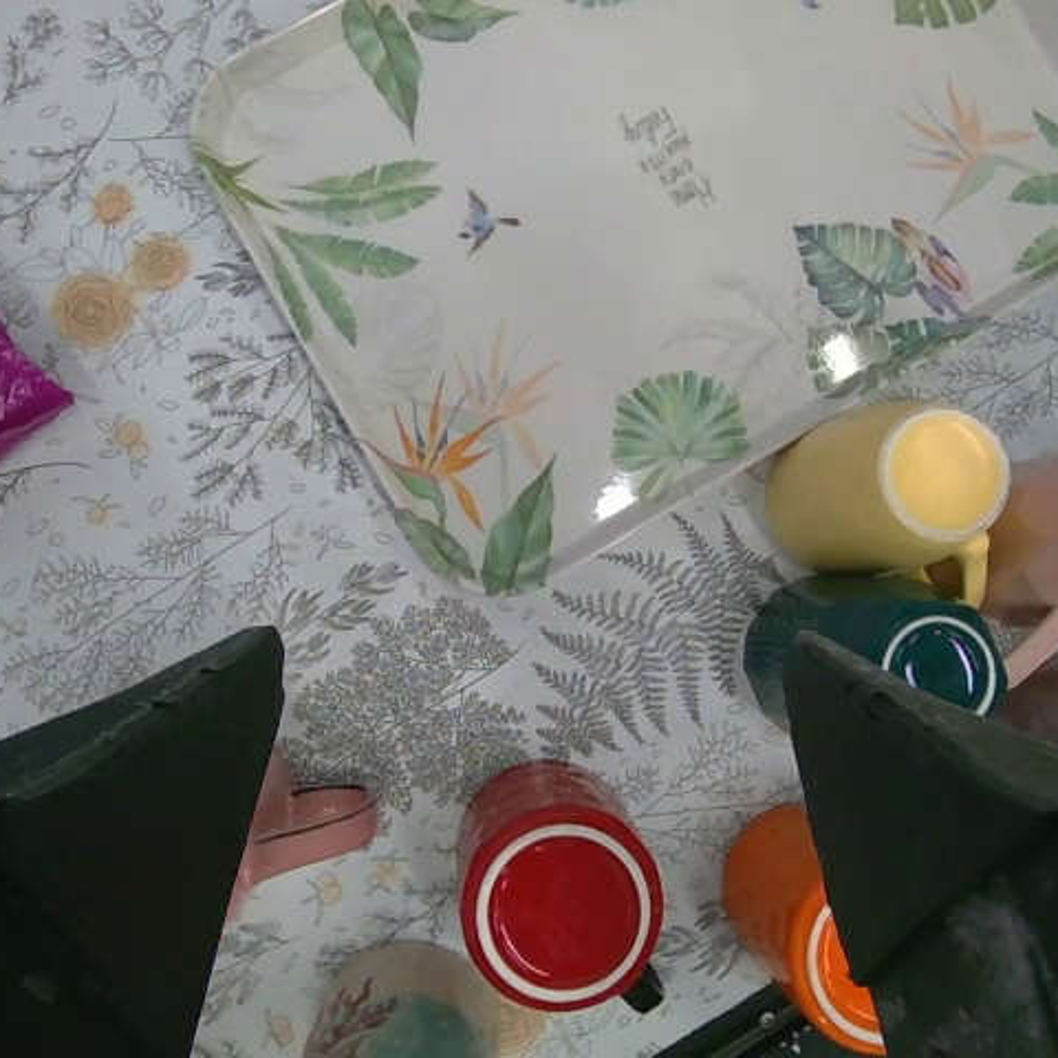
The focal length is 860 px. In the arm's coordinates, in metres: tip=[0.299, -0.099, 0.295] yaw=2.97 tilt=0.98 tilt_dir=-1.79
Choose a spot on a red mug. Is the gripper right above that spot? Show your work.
Red mug: at (558, 871)
Going straight down, the gripper lands at: (491, 637)
Offset right in the image ≈ 0.027 m
Offset up in the image ≈ -0.092 m
Image right, in the arm's axes = (cos(yaw), sin(yaw)) = (cos(2.97), sin(2.97)) = (-0.985, 0.171)
Image up, in the arm's axes = (-sin(yaw), cos(yaw)) = (-0.171, -0.985)
Move = offset right × image right + offset up × image up = 0.027 × (-0.985, 0.171) + (-0.092) × (-0.171, -0.985) = (-0.011, 0.095) m
Target = tip + move = (0.299, -0.099) + (-0.011, 0.095) = (0.288, -0.004) m
Distance to move = √((-0.011)² + 0.095²) = 0.096 m
Lined up (within 0.02 m)? 0.096 ≥ 0.02, so no
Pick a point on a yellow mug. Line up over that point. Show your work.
Yellow mug: at (895, 486)
Going straight down, the gripper lands at: (491, 637)
Offset right in the image ≈ 0.161 m
Offset up in the image ≈ 0.063 m
Image right, in the arm's axes = (cos(yaw), sin(yaw)) = (cos(2.97), sin(2.97)) = (-0.985, 0.171)
Image up, in the arm's axes = (-sin(yaw), cos(yaw)) = (-0.171, -0.985)
Move = offset right × image right + offset up × image up = 0.161 × (-0.985, 0.171) + 0.063 × (-0.171, -0.985) = (-0.169, -0.035) m
Target = tip + move = (0.299, -0.099) + (-0.169, -0.035) = (0.130, -0.134) m
Distance to move = √((-0.169)² + (-0.035)²) = 0.173 m
Lined up to begin with (within 0.02 m)? 0.173 ≥ 0.02, so no
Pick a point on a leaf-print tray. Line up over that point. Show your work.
Leaf-print tray: at (587, 247)
Going straight down, the gripper lands at: (491, 637)
Offset right in the image ≈ 0.047 m
Offset up in the image ≈ 0.200 m
Image right, in the arm's axes = (cos(yaw), sin(yaw)) = (cos(2.97), sin(2.97)) = (-0.985, 0.171)
Image up, in the arm's axes = (-sin(yaw), cos(yaw)) = (-0.171, -0.985)
Move = offset right × image right + offset up × image up = 0.047 × (-0.985, 0.171) + 0.200 × (-0.171, -0.985) = (-0.080, -0.189) m
Target = tip + move = (0.299, -0.099) + (-0.080, -0.189) = (0.219, -0.288) m
Distance to move = √((-0.080)² + (-0.189)²) = 0.205 m
Lined up to begin with (within 0.02 m)? 0.205 ≥ 0.02, so no
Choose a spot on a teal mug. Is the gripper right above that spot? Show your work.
Teal mug: at (929, 640)
Going straight down, the gripper lands at: (491, 637)
Offset right in the image ≈ 0.166 m
Offset up in the image ≈ 0.001 m
Image right, in the arm's axes = (cos(yaw), sin(yaw)) = (cos(2.97), sin(2.97)) = (-0.985, 0.171)
Image up, in the arm's axes = (-sin(yaw), cos(yaw)) = (-0.171, -0.985)
Move = offset right × image right + offset up × image up = 0.166 × (-0.985, 0.171) + 0.001 × (-0.171, -0.985) = (-0.164, 0.027) m
Target = tip + move = (0.299, -0.099) + (-0.164, 0.027) = (0.135, -0.072) m
Distance to move = √((-0.164)² + 0.027²) = 0.166 m
Lined up (within 0.02 m)? 0.166 ≥ 0.02, so no
